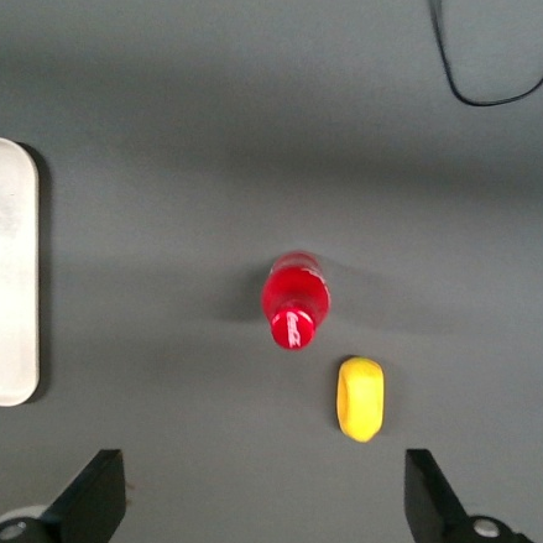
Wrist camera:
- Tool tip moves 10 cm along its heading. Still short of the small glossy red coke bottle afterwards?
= yes
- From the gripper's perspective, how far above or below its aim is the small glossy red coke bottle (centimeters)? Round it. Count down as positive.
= -3
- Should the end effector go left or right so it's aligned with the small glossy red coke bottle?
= right
